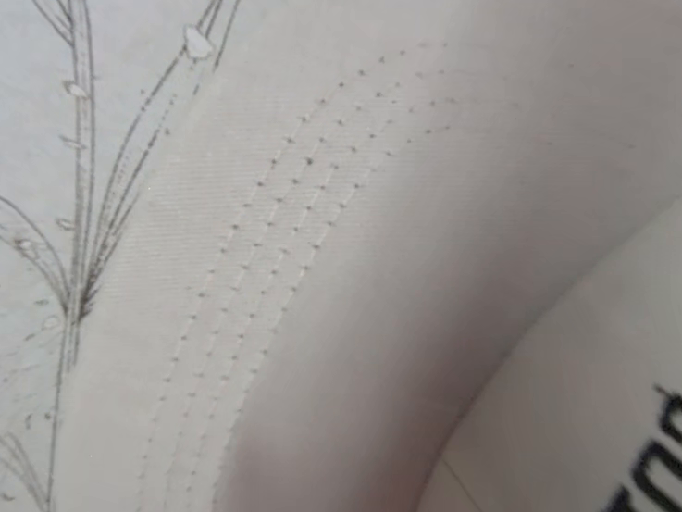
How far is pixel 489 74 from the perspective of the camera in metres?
0.140

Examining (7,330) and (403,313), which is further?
(403,313)

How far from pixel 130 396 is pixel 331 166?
0.066 metres

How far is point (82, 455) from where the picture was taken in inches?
5.57

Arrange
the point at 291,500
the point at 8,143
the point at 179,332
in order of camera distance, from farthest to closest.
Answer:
the point at 291,500
the point at 179,332
the point at 8,143

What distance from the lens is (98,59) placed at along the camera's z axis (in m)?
0.117

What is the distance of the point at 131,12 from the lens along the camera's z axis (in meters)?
0.116

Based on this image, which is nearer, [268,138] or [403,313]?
[268,138]

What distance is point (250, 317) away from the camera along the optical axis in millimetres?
142

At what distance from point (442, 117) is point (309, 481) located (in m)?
0.090

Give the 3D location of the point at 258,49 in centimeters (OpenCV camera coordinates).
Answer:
(-1.7, -3.9, 12.5)

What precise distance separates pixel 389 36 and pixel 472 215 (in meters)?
0.044

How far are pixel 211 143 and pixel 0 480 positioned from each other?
0.279 feet

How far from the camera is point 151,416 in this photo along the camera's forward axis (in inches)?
5.63

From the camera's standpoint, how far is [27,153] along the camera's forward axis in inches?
4.68

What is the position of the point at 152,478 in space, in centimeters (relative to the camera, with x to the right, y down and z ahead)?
(-4.5, 4.9, 14.8)

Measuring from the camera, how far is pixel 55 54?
11.5 cm

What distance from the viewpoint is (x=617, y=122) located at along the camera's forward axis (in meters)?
0.153

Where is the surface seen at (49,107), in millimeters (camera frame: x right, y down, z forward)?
(-57, -27, 117)

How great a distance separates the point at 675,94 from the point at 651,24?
0.018 meters

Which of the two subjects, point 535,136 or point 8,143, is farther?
point 535,136

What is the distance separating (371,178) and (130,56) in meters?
0.056

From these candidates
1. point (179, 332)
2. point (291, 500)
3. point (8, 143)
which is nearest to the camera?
point (8, 143)
